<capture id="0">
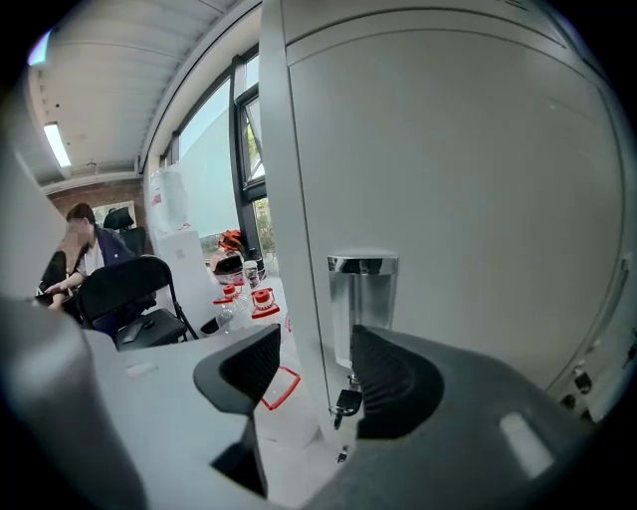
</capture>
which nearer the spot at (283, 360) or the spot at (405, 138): The spot at (405, 138)
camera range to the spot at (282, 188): 10 cm
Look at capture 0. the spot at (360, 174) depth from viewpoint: 8 cm
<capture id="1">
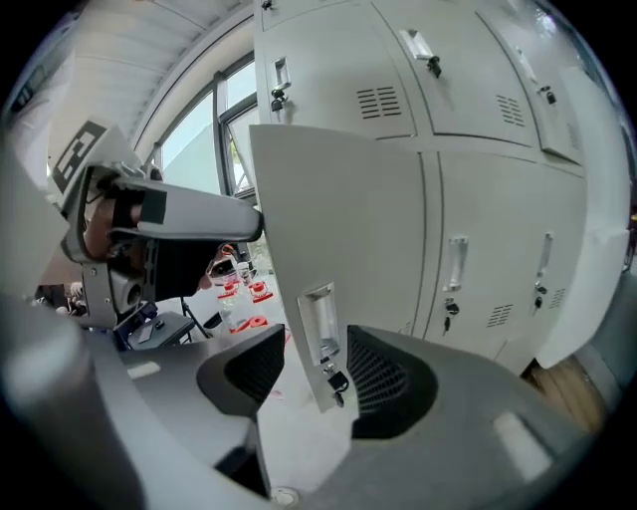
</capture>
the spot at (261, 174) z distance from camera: 10 cm
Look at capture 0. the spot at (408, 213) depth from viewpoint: 7 cm
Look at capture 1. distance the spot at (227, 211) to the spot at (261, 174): 4 cm
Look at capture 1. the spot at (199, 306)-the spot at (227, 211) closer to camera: The spot at (227, 211)
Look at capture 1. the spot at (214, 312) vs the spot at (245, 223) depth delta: 97 cm
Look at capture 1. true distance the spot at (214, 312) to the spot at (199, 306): 14 cm
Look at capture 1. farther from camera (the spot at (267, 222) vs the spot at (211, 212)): The spot at (267, 222)
